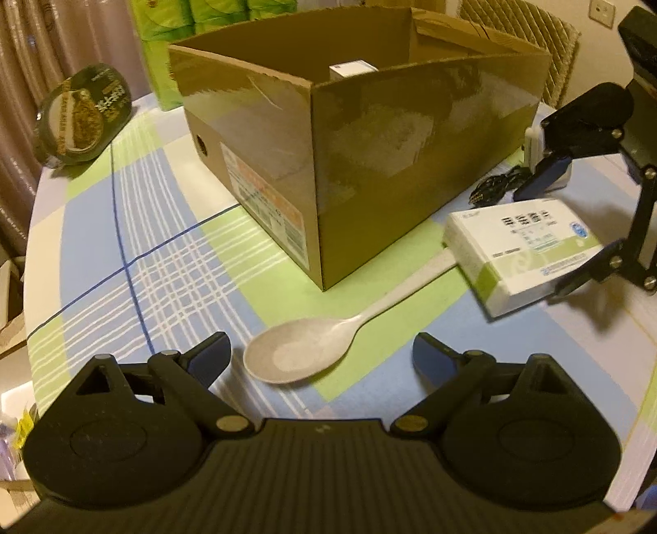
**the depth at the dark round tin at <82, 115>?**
28.7cm

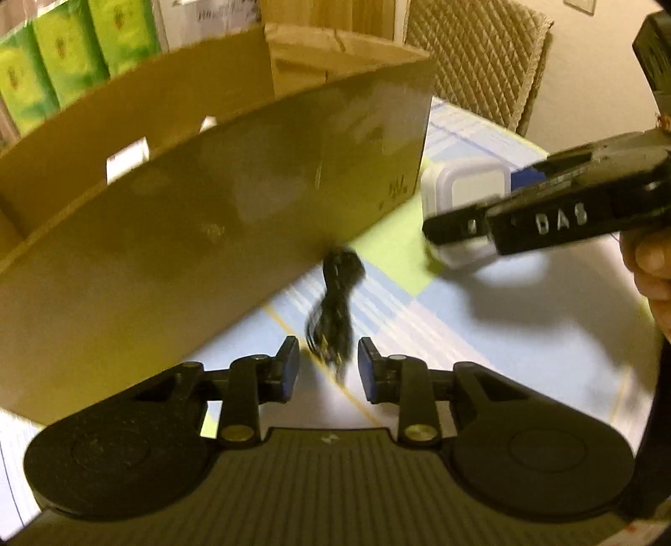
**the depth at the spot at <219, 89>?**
27.0cm

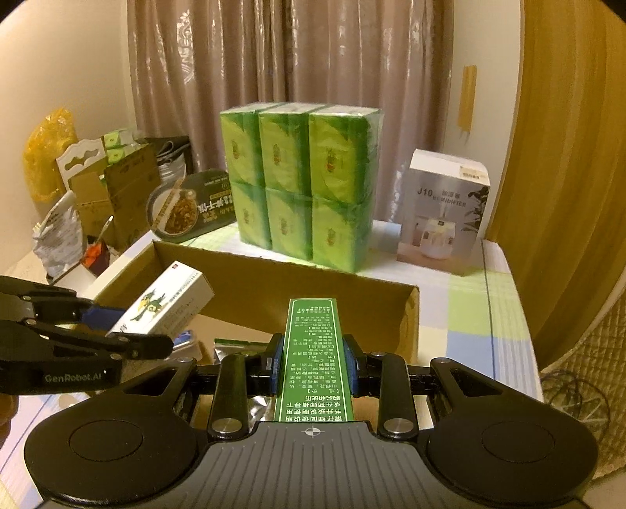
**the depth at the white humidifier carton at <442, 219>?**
43.3cm

